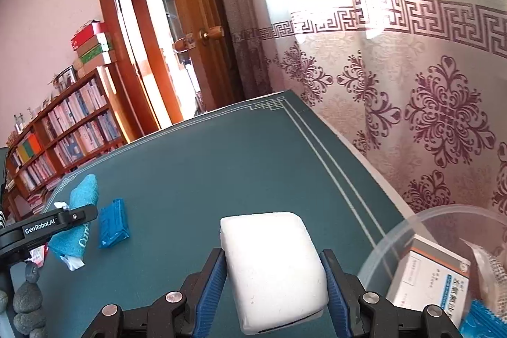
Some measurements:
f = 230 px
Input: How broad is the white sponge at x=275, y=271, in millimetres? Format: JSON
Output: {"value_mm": 43}
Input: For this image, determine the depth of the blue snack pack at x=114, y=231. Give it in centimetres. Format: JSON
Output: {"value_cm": 24.3}
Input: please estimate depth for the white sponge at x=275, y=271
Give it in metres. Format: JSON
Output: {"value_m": 0.097}
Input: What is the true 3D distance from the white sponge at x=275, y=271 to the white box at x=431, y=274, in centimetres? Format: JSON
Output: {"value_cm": 11.9}
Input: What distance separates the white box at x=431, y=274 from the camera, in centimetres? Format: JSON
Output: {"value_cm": 12.5}
